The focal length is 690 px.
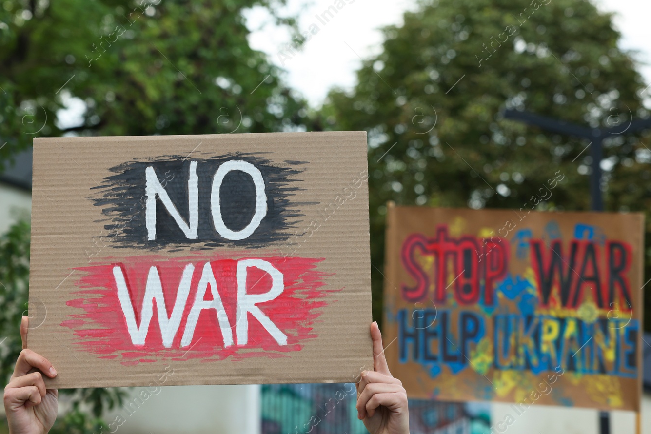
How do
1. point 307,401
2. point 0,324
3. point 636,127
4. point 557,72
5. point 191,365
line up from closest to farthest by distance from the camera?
1. point 191,365
2. point 0,324
3. point 636,127
4. point 307,401
5. point 557,72

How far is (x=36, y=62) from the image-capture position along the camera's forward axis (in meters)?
11.8

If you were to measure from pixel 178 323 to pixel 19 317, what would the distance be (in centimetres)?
218

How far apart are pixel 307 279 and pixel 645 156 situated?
16.3 m

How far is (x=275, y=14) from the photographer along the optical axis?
9.45 meters

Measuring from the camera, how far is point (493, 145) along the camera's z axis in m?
16.0

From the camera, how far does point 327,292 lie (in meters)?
2.03

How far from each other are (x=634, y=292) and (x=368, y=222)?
3.17 meters

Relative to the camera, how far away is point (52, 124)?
9490 mm

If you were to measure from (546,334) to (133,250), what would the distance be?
122 inches

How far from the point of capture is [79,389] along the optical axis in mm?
3977

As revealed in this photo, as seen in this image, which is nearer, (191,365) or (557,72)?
(191,365)

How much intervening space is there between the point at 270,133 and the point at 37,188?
2.31 ft

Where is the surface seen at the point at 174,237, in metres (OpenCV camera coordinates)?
(-0.46, 0.06, 2.07)

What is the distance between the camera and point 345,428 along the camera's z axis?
44.5ft

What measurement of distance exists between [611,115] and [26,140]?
48.4ft

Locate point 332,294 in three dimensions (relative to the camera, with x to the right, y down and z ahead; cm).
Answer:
(2, 23, 203)

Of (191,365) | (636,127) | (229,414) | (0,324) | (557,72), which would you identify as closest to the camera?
(191,365)

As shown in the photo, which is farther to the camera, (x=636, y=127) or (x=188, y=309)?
(x=636, y=127)

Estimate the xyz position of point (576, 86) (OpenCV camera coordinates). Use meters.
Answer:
(6.03, -3.14, 16.50)

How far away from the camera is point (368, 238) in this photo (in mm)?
2048

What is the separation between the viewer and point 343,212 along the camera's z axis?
80.4 inches

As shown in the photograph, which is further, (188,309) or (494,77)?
(494,77)
